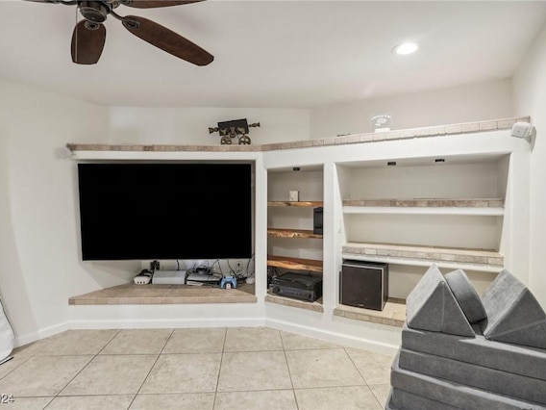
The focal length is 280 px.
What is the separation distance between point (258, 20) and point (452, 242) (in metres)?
2.44

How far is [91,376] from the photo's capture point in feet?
6.90

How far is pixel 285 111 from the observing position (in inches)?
131

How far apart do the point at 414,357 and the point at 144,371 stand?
193 cm

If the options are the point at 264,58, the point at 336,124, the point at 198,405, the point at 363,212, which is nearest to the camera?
the point at 198,405

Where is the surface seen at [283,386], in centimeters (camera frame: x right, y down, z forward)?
(7, 128, 201)

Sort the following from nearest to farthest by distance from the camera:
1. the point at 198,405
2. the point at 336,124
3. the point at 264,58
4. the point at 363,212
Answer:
the point at 198,405
the point at 264,58
the point at 363,212
the point at 336,124

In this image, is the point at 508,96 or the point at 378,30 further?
the point at 508,96

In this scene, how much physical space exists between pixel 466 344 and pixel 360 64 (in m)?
2.00

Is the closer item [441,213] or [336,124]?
[441,213]

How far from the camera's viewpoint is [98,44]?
1.51 meters

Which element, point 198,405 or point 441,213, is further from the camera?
point 441,213

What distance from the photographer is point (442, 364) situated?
1378 mm

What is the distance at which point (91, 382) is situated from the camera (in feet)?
6.69

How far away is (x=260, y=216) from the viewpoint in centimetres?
295

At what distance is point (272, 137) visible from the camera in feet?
11.0

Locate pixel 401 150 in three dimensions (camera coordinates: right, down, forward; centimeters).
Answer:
(106, -45, 237)

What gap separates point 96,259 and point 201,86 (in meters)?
2.09

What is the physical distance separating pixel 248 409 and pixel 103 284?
2.29m

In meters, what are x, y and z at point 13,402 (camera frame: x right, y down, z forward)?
(-1.71, 1.30, 1.83)

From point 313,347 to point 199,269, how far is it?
1595mm

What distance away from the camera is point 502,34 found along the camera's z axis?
1.86 m

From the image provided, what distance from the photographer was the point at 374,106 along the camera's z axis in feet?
9.79
